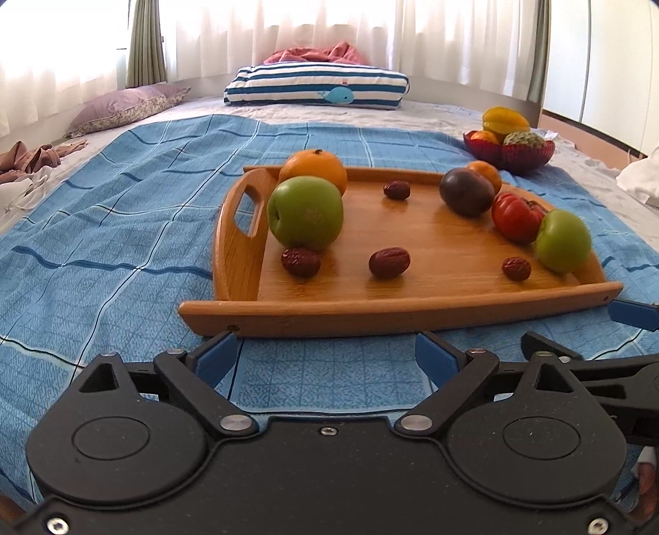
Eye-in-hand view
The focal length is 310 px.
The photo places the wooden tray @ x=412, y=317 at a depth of 17.7 centimetres.
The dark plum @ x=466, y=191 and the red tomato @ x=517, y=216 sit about 6.4 centimetres from each other.
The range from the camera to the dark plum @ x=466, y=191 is 30.5 centimetres.
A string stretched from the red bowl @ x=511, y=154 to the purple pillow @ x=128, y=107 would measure 136.8 centimetres.
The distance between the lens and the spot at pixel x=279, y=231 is 22.3 centimetres.
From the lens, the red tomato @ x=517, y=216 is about 26.4 centimetres away.
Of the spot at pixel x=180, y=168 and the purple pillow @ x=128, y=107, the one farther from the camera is the purple pillow @ x=128, y=107.
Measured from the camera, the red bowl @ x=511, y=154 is 51.4 centimetres away.
